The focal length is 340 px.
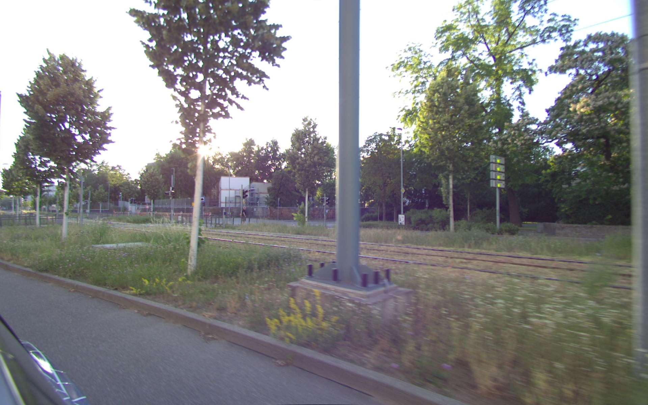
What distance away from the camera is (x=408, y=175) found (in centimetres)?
3279

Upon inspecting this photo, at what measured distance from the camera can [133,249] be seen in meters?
7.62

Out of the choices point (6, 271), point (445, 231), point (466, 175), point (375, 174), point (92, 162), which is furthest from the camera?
point (375, 174)

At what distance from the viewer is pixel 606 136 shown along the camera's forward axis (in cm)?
2070

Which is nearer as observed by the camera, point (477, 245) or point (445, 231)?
point (477, 245)

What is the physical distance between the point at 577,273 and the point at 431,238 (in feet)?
26.8

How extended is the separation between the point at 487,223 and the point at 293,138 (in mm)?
16442

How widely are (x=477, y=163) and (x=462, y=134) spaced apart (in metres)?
1.38

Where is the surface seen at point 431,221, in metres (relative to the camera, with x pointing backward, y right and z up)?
(-27.39, 9.17, -1.61)

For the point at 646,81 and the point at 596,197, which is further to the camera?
the point at 596,197

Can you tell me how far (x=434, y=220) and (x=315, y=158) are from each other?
13178 mm

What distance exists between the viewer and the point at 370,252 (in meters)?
10.3

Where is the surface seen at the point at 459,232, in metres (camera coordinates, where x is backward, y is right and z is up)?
(-12.34, 5.16, -1.10)

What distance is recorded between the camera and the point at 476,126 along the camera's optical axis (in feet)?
47.0

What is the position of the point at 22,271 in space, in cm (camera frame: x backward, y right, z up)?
(-739, -652, -150)

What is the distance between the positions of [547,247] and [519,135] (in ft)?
49.9

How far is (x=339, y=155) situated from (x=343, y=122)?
0.44 meters

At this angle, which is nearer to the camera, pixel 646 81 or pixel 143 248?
pixel 646 81

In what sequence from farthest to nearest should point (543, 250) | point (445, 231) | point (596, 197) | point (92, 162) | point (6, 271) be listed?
point (445, 231) > point (596, 197) > point (92, 162) > point (543, 250) > point (6, 271)

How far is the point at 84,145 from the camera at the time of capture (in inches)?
495

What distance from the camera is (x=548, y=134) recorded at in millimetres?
21143

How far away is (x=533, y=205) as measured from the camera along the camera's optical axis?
167 ft

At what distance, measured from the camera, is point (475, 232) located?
43.0ft
